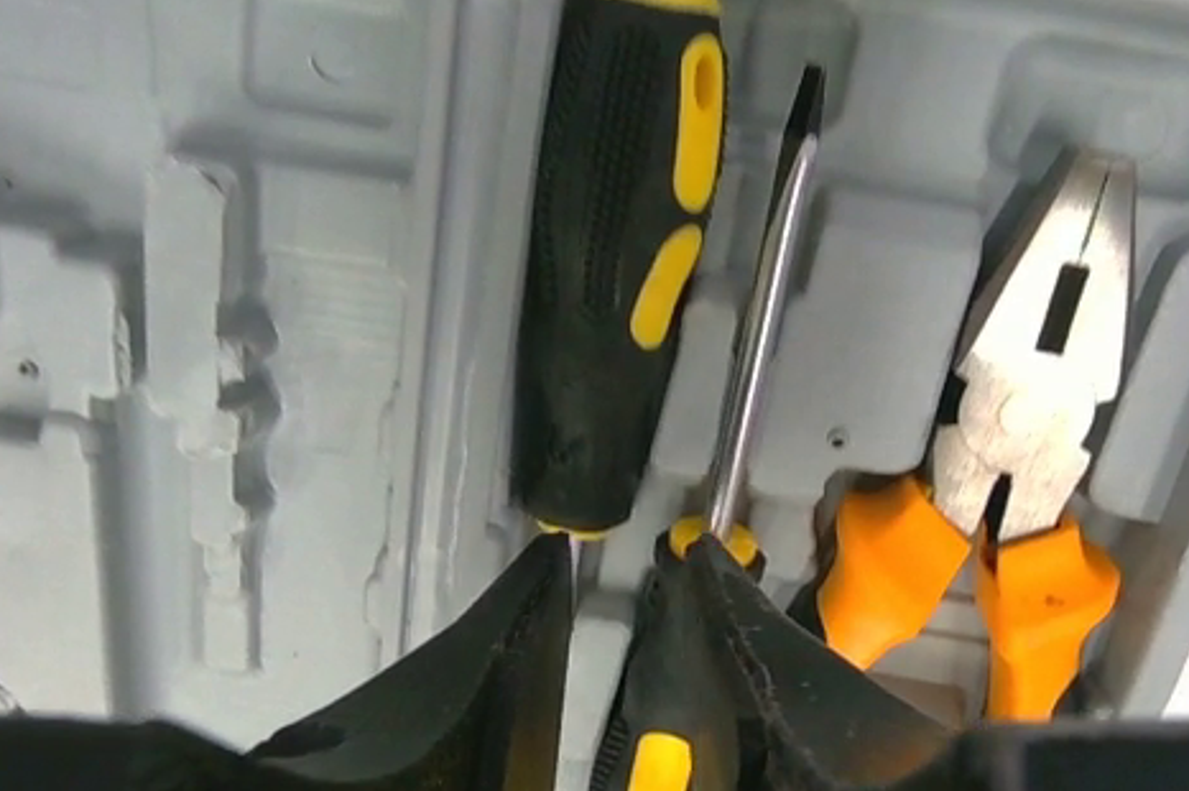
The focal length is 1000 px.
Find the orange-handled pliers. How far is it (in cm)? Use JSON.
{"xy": [1042, 335], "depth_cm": 14.8}
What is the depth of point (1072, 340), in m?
0.149
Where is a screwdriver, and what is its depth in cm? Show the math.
Pixel: (628, 167)
Edges: (532, 240), (694, 262)
Span in the image = sqrt((694 - 532)^2 + (262 - 240)^2) = 163 px
Real span: about 2.4 cm
Depth = focal length * real span / span in the image = 1000 * 2.4 / 163 = 14.7 cm
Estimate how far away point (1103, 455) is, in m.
0.158
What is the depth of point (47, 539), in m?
0.179
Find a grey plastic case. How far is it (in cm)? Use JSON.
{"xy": [174, 116], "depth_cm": 16.3}
